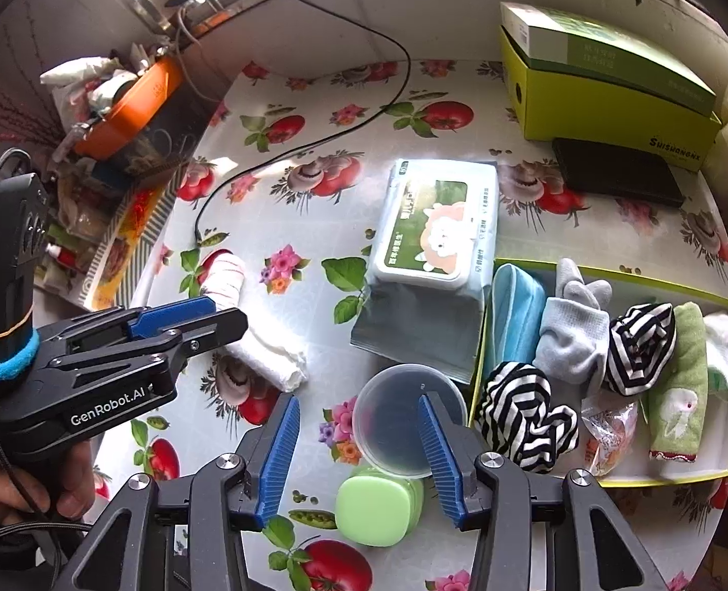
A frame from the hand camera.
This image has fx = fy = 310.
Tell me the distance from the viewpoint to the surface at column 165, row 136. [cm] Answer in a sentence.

The surface at column 165, row 136 appears at a camera distance of 48.7cm.

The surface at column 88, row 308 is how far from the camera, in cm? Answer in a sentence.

The camera is separated from the surface at column 88, row 308 by 47.8cm.

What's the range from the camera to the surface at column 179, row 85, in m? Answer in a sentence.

The surface at column 179, row 85 lies at roughly 0.438m from the camera.

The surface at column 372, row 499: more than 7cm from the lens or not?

Yes.

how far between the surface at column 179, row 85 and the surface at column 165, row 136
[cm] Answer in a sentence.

Measured in 3D, the distance from the surface at column 179, row 85 to the surface at column 165, row 136 is 11.3cm.

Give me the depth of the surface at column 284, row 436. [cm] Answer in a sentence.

The surface at column 284, row 436 sits 9.1cm from the camera.

